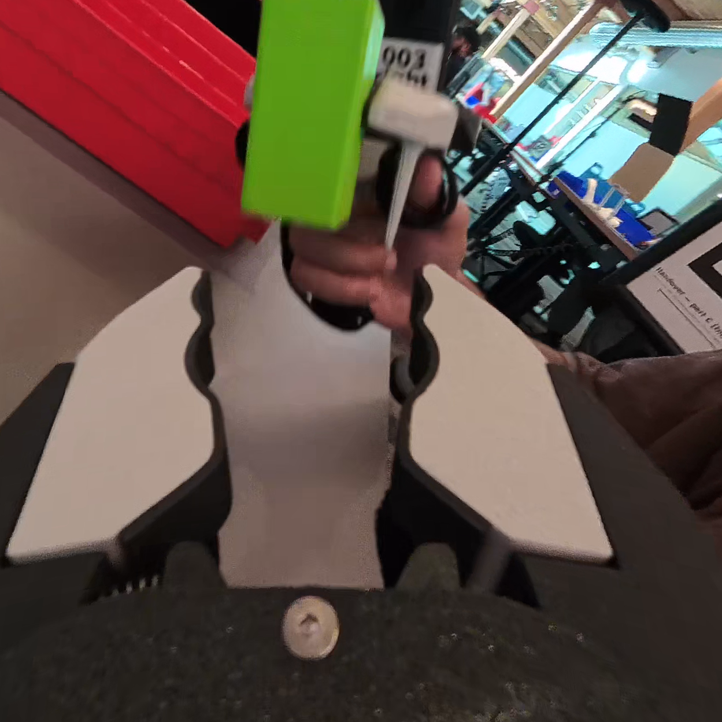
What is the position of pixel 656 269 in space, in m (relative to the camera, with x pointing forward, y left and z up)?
(0.660, -0.391, 0.128)

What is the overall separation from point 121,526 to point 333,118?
108 millimetres

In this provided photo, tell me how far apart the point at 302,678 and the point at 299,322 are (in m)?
0.363

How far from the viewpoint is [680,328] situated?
24.99 inches

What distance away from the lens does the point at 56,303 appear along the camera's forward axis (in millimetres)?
251

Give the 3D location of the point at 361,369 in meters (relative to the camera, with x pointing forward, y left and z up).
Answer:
(0.426, 0.003, -0.005)

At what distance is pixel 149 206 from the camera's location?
361 millimetres

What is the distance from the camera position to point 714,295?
616 millimetres

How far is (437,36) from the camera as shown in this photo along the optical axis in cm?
23.0

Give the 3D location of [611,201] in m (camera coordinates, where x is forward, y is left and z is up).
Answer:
(2.352, -1.215, 0.800)

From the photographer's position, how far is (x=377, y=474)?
353mm

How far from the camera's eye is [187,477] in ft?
0.227

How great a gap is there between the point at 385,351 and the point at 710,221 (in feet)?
1.565

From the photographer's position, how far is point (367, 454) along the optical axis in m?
0.360

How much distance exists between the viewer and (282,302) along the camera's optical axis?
40.7 cm
